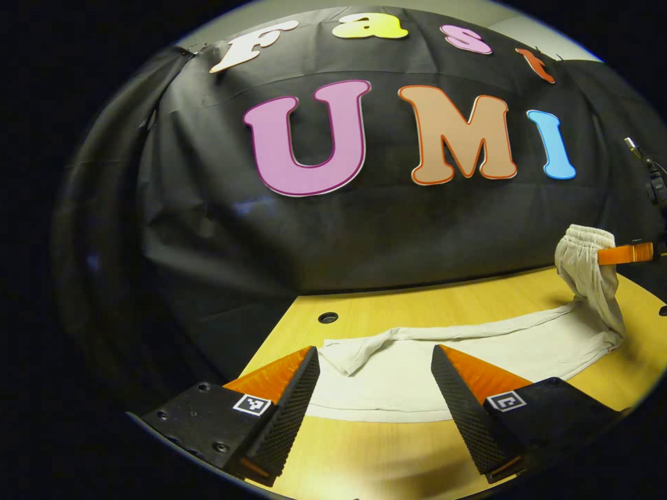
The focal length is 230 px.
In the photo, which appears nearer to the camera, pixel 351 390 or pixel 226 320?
pixel 351 390

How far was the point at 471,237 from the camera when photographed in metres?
0.513

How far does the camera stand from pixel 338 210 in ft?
1.688

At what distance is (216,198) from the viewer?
513 mm

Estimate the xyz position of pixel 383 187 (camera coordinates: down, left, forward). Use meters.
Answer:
(-0.164, -0.111, 0.481)

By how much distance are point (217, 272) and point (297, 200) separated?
1.128 ft

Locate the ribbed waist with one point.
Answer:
[583,243]

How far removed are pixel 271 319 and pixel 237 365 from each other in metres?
0.253

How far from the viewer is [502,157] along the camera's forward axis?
0.422 m

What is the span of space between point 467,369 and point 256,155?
0.565 m

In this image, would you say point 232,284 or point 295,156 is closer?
point 295,156

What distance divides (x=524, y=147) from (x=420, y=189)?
39.2cm

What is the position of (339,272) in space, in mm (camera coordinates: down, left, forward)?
(69, -15, 602)

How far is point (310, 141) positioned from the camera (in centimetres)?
44.4

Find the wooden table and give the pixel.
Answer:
(381, 452)

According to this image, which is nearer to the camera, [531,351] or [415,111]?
[531,351]

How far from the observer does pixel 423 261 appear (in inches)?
22.03

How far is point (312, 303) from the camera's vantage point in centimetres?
63.6

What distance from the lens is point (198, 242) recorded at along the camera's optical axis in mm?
560
